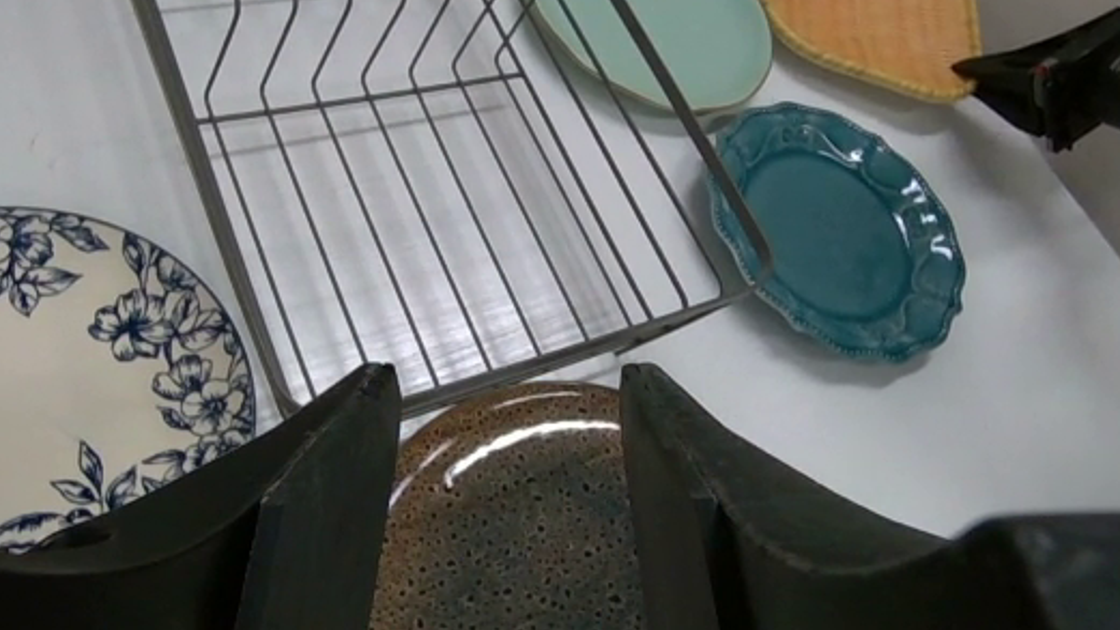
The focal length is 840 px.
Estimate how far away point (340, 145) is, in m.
0.496
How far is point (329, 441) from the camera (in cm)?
10.4
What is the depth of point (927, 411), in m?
0.544
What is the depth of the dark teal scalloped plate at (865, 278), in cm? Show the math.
Physical span ~ 20.3 cm
Edge pixels: (731, 125), (945, 339)
Span in the image = sqrt((945 - 731)**2 + (339 - 125)**2) = 303 px
Distance from the camera = focal length * physical span / span in the image = 840 * 20.3 / 303 = 56.3 cm
